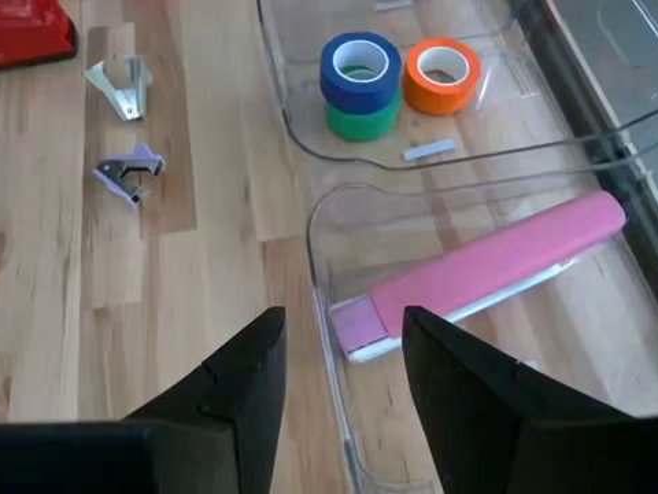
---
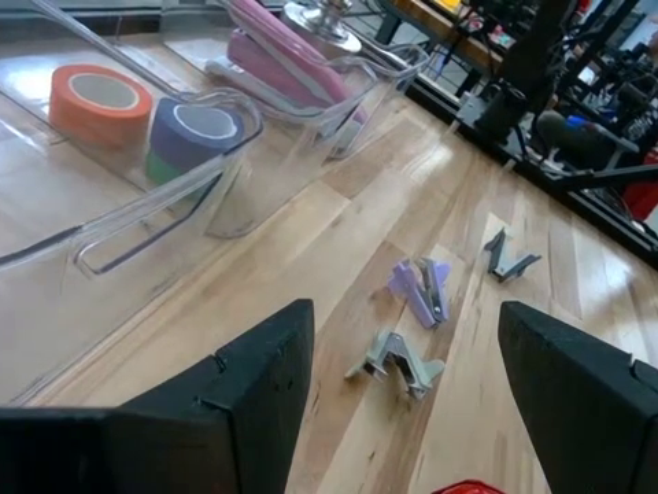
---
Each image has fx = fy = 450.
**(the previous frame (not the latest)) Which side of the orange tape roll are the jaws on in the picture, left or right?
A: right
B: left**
B

